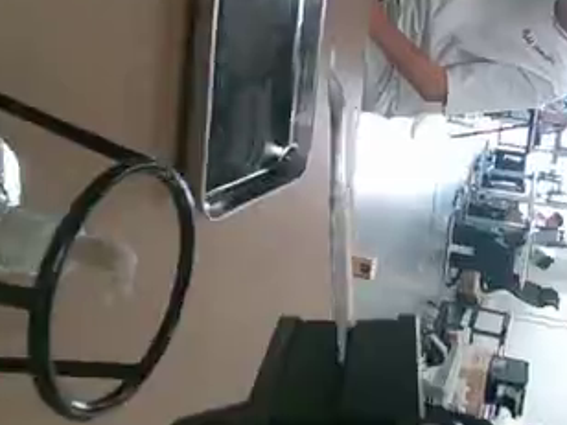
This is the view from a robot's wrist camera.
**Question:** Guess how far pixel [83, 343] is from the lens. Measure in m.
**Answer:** From the viewpoint of this photo, pixel [83, 343] is 0.441 m away.

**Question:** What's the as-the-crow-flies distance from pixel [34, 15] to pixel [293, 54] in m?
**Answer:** The direct distance between pixel [34, 15] and pixel [293, 54] works out to 0.317 m.

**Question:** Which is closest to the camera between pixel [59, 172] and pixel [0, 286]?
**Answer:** The nearer to the camera, of pixel [59, 172] and pixel [0, 286], is pixel [0, 286].

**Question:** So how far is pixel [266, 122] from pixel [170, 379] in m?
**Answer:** The vector from pixel [266, 122] to pixel [170, 379] has a length of 0.217 m.

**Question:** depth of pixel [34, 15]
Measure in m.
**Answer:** Along the camera's viewing axis, pixel [34, 15] is 0.347 m out.

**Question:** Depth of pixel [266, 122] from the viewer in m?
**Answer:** Pixel [266, 122] lies at roughly 0.614 m from the camera.

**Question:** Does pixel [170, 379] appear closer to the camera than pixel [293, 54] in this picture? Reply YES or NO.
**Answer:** YES

